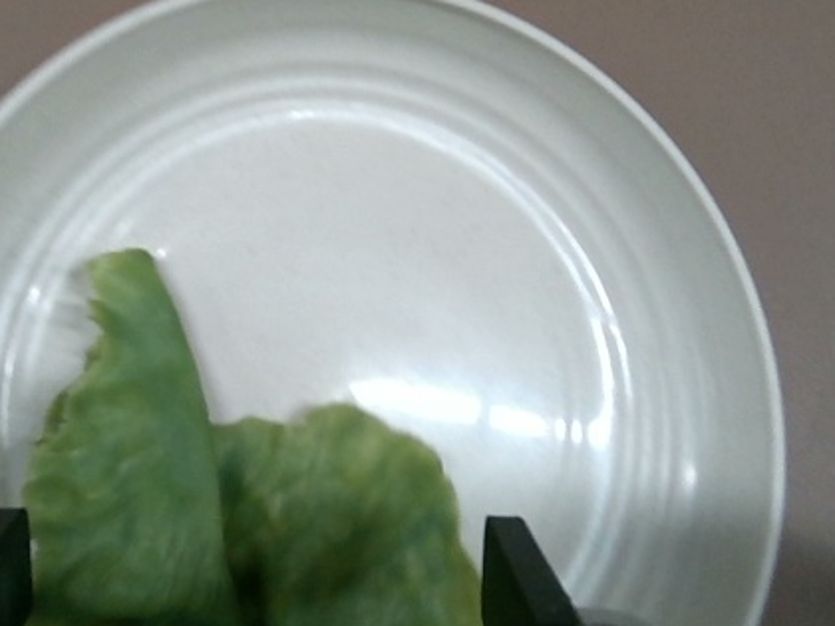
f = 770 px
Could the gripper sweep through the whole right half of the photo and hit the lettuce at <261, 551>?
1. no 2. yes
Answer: 1
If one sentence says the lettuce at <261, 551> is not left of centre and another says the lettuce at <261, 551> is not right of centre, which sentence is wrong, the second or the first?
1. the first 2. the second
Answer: 1
